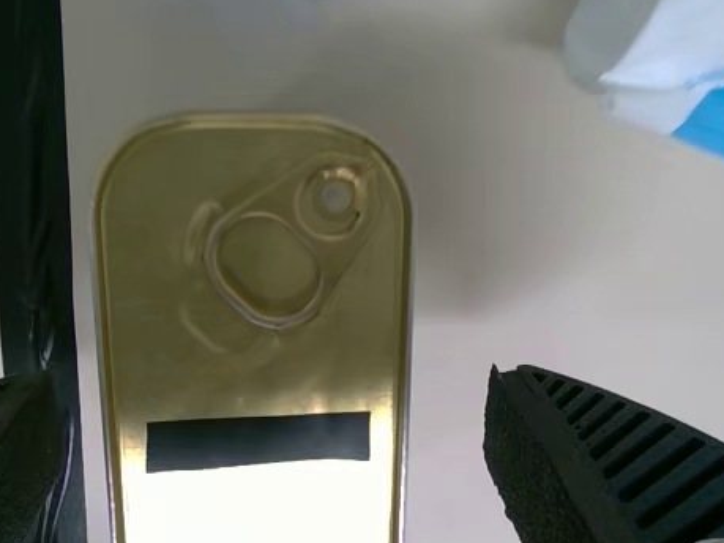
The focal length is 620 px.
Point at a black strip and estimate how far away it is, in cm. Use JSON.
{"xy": [18, 0], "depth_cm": 13.5}
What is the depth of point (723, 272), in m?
0.174
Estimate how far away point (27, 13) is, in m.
0.136
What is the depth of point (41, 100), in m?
0.141
